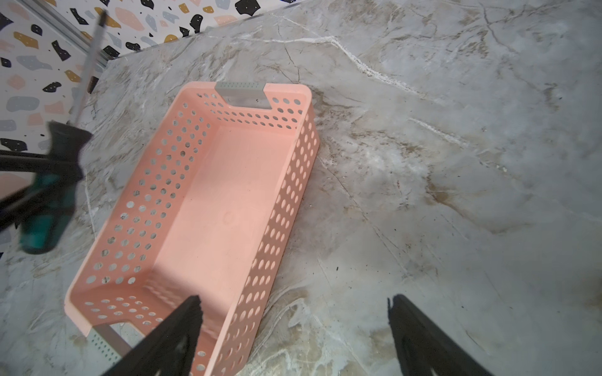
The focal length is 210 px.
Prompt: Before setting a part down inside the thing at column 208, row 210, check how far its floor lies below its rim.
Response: Roughly 7.9 centimeters.

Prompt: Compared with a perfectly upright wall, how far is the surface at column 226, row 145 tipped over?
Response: Roughly 89°.

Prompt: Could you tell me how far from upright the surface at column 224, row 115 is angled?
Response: Roughly 4°.

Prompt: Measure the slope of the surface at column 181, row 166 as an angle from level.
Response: Roughly 86°.

